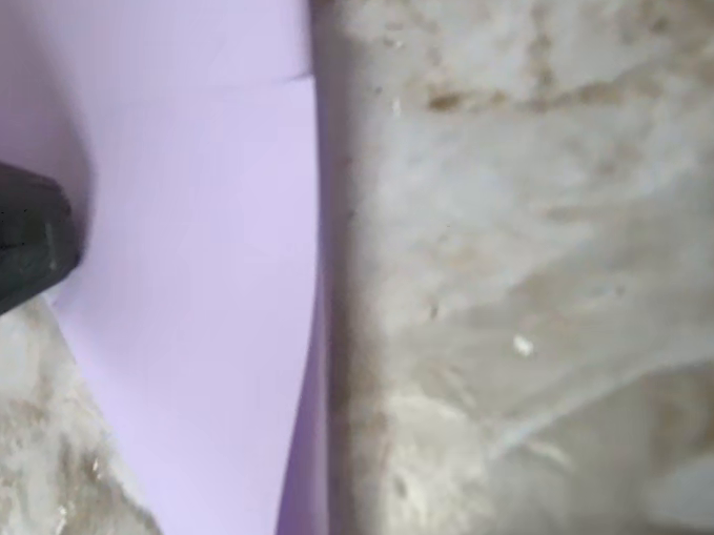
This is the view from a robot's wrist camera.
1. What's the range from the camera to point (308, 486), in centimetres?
9.9cm or so.
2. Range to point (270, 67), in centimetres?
Looks like 9.7cm.
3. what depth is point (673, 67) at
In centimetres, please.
It's roughly 7.6cm from the lens.
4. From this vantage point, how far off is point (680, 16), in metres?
I'd estimate 0.076m.
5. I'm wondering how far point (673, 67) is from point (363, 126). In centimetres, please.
About 3.4cm, straight-line.
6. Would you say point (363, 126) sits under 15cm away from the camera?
Yes
